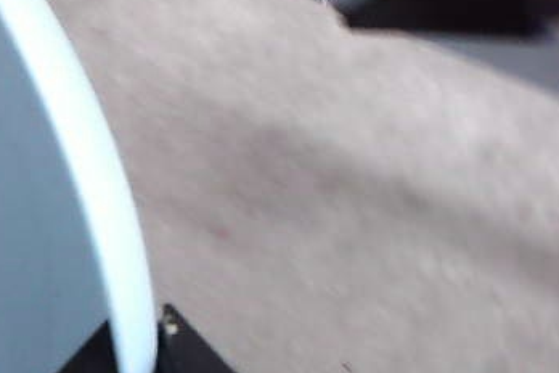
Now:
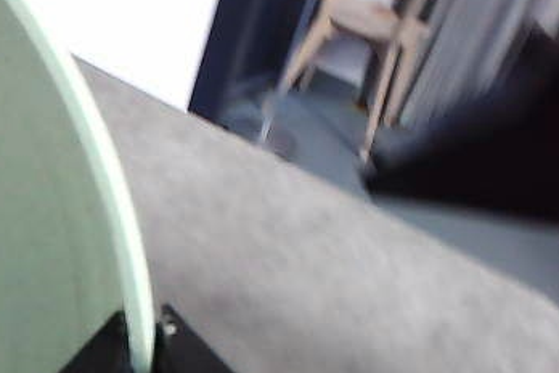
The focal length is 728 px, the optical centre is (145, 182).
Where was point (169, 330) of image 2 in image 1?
on the gripper
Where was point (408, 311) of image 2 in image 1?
[459, 132]
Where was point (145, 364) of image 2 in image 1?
moved
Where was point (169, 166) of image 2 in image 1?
[218, 17]
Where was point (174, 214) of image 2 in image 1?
[225, 60]
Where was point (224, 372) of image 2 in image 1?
on the gripper
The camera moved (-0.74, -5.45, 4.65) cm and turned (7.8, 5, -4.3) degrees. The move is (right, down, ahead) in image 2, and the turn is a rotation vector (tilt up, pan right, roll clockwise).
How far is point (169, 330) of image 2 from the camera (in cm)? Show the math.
Same point in image 1: it moves with the camera, so can't triangulate
Depth by eye ≈ 11.7 cm
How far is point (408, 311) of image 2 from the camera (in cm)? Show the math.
Same point in image 1: (459, 132)
Lens distortion: small
With the camera's turn undone = (459, 132) rotated by (-7.8, -5, 4.3) degrees = (386, 252)
Disparity in y = 252 - 311 = -59 px
Pixels from centre = 252 - 182 = 70 px
Depth = (focal length · move down - pixels from centre · move ahead) / disparity = (728 · (-5.45) - 70 · 4.65) / (-59) = (-3967.6 - 325.5) / (-59) = -4293.1 / (-59) = 72.8 cm
